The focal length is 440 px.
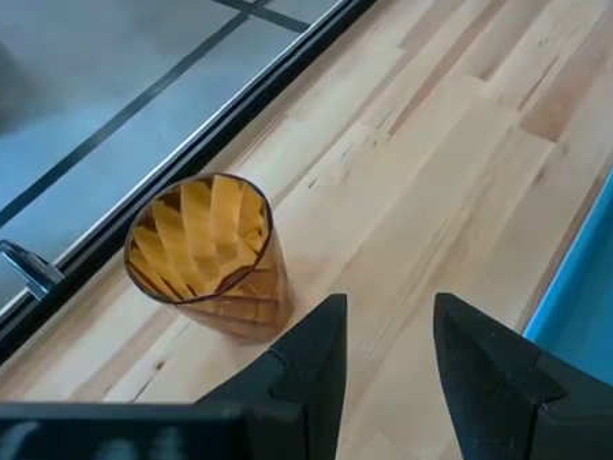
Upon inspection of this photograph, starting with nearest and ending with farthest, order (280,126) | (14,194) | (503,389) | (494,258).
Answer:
(503,389) → (494,258) → (280,126) → (14,194)

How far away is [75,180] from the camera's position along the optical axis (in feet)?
5.70

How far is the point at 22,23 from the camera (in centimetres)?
242.5

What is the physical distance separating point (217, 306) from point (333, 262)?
13.4cm

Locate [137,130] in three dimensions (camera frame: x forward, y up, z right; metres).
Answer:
(1.820, 0.390, -0.658)

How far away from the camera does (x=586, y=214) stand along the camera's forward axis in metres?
0.34

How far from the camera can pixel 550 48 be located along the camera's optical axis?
452 mm

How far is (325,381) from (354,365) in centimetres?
26.3

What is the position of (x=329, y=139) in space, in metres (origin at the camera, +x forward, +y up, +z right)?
(0.444, 0.090, 0.024)

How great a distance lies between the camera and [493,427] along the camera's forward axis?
6.8 cm

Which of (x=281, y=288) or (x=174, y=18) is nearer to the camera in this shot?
(x=281, y=288)

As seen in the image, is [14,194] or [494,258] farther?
[14,194]

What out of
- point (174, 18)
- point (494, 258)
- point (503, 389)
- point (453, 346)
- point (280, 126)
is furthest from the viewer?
point (174, 18)

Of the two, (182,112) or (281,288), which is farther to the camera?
(182,112)

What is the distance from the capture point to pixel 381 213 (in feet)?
1.26

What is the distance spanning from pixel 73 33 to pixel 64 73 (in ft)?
0.98

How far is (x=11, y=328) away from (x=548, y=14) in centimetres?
61.8

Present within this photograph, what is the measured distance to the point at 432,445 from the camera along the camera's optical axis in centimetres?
28.1

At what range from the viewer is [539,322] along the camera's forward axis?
0.942ft

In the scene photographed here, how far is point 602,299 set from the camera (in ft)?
0.99

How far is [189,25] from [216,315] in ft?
7.16

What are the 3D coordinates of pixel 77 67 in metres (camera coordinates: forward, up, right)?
(2.134, 0.737, -1.033)

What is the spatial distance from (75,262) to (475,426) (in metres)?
0.40
